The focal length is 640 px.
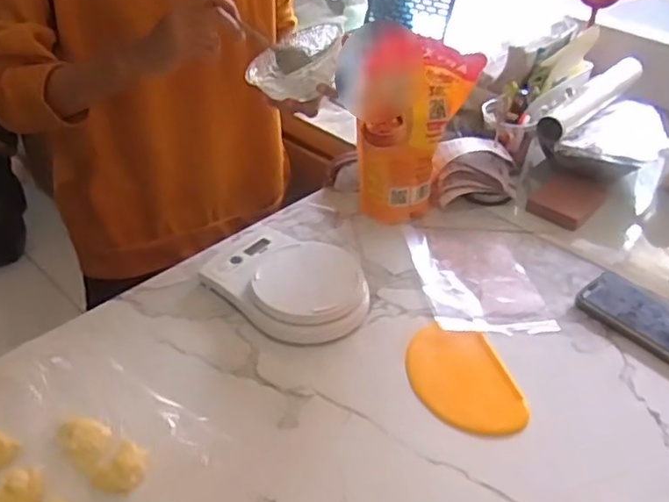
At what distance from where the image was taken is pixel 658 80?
1.099 meters

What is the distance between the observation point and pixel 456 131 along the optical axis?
100.1 cm

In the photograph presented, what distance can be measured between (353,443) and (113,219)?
47.7cm

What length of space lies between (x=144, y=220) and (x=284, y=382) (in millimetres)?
353

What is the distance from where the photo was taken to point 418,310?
0.751 metres

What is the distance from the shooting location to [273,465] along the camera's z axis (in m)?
0.587

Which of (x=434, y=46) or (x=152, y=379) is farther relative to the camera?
(x=434, y=46)

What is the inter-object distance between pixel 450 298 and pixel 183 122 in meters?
0.414

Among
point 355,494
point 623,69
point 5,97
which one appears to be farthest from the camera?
point 623,69

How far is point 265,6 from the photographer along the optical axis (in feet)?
2.831

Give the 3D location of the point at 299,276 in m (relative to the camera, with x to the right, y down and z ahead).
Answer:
(-0.039, 0.029, 0.724)

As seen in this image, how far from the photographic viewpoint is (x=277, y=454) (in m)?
0.595

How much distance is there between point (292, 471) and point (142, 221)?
0.447 m

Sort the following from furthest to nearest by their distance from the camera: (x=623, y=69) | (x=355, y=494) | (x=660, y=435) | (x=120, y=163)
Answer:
(x=623, y=69)
(x=120, y=163)
(x=660, y=435)
(x=355, y=494)

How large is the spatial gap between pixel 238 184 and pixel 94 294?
0.872 ft

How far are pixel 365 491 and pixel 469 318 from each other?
0.821 feet

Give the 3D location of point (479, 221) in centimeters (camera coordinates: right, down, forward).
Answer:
(20.4, -4.2, 89.7)

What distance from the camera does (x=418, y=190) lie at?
85.3cm

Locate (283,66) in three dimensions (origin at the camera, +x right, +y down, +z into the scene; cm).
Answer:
(-5.8, -20.9, 71.8)

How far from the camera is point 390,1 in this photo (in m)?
1.164

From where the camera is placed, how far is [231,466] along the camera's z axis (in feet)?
1.912

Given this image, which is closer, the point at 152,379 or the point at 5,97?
the point at 152,379

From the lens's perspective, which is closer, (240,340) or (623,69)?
(240,340)
